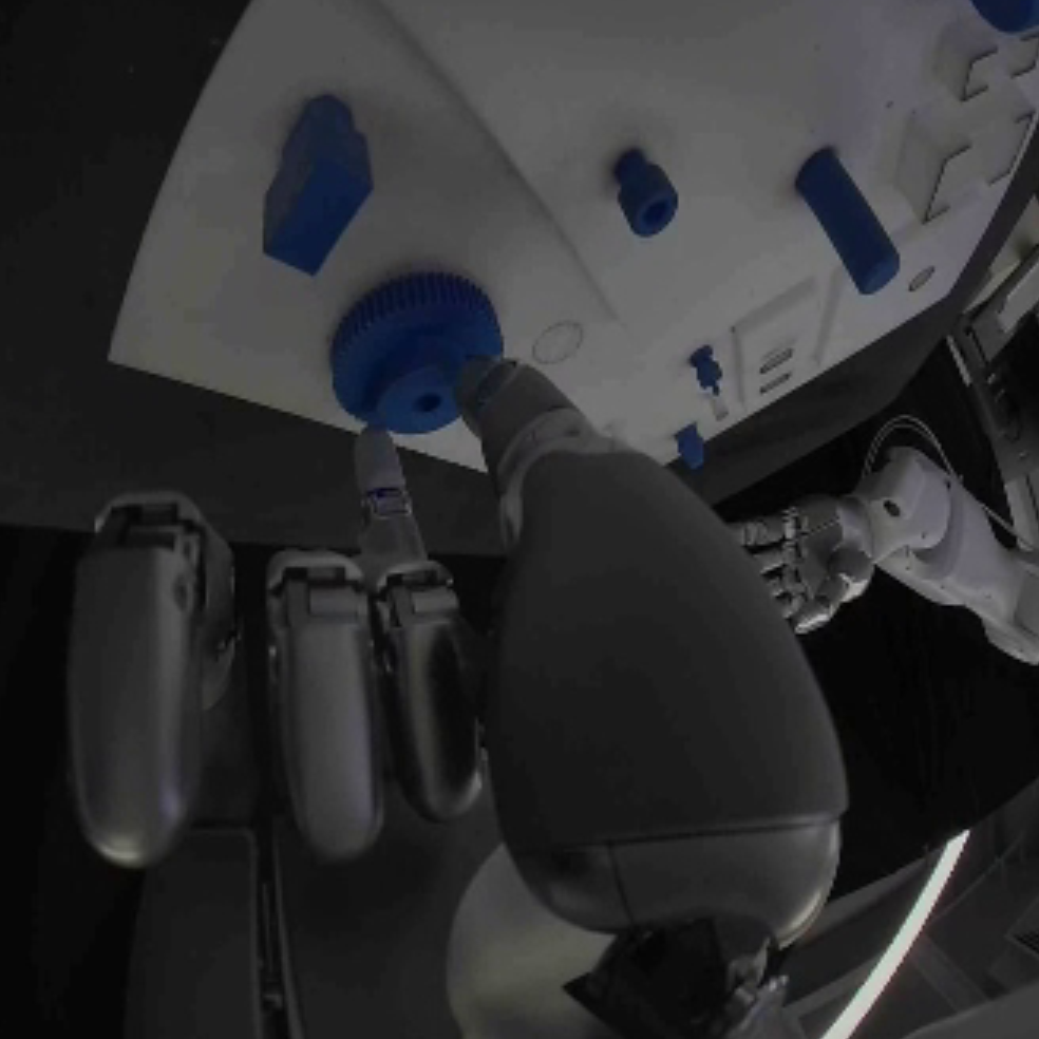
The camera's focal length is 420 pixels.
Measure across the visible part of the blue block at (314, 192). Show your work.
Physical size ≈ 2.6 cm
Edges: (280, 261), (350, 122)
Apparent size = √((350 - 280)² + (261 - 122)²) = 156 px
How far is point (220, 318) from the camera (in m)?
0.11
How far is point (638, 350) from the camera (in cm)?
19.5
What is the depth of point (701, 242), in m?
0.12
